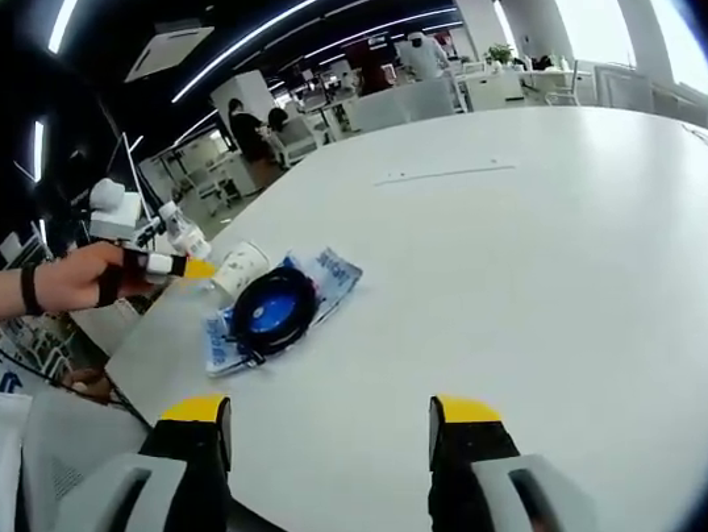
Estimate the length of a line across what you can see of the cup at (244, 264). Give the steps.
True span ≈ 8.4 cm
Opposite edges: (219, 286), (261, 251)
Apparent span = sqrt((261 - 219)^2 + (286 - 251)^2) = 55 px
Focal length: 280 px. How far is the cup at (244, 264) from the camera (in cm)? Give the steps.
Distance = focal length * true span / apparent span = 280 * 8.4 / 55 = 42.8 cm
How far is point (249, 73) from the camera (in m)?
4.230
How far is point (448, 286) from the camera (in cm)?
26.9
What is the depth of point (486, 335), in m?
0.207
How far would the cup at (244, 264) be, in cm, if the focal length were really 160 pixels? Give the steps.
Distance = focal length * true span / apparent span = 160 * 8.4 / 55 = 24.4 cm
